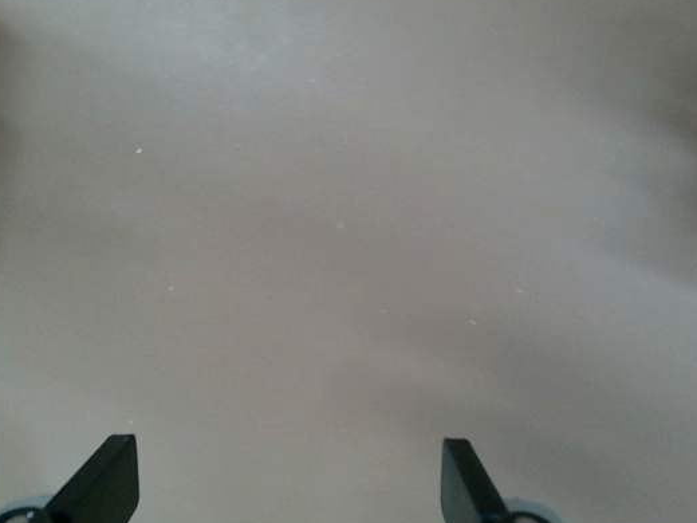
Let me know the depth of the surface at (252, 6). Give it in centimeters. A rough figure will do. Approximately 49 cm.
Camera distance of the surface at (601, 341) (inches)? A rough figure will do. Approximately 21 in.
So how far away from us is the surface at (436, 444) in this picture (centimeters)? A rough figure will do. Approximately 56 cm.
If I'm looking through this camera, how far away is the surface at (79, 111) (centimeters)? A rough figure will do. Approximately 52 cm.
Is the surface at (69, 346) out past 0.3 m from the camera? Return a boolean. True
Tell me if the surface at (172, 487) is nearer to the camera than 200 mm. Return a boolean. False
